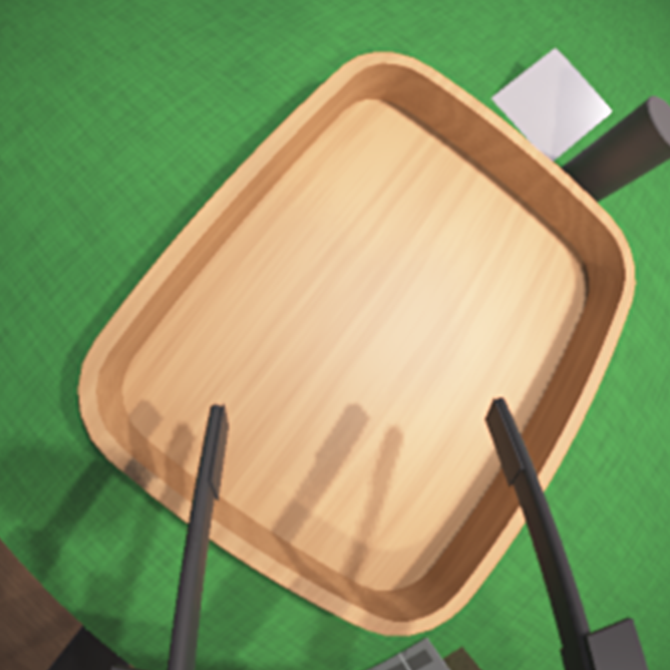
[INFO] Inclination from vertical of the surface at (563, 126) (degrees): 61°
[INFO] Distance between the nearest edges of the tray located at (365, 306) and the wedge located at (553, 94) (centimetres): 3.2 cm
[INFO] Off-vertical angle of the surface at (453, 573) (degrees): 0°
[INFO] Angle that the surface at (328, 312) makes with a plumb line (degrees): 90°
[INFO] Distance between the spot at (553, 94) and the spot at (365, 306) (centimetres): 18.5 cm
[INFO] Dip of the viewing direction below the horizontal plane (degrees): 79°
